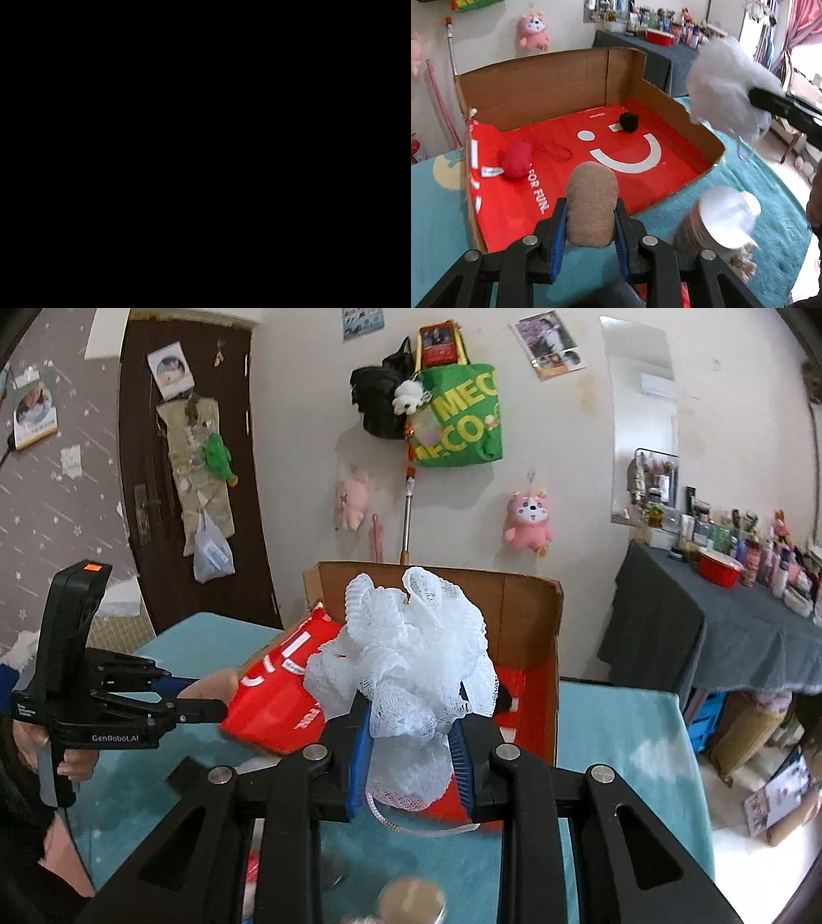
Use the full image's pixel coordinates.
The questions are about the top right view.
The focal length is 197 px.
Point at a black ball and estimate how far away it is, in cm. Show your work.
Location: (629, 122)
Endpoints: (628, 112), (628, 132)
Span in pixels = 132 - 112 = 20 px
Real span ≈ 4.0 cm
Distance from the camera = focal length * real span / span in pixels = 197 * 4.0 / 20 = 39.4 cm
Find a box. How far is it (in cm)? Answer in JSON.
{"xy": [557, 85], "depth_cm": 35.5}
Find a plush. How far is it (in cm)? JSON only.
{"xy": [591, 207], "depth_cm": 10.2}
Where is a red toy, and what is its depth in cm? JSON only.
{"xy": [517, 160], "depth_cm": 27.4}
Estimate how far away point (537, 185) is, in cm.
27.8
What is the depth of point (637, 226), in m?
0.094
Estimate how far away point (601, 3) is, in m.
1.013
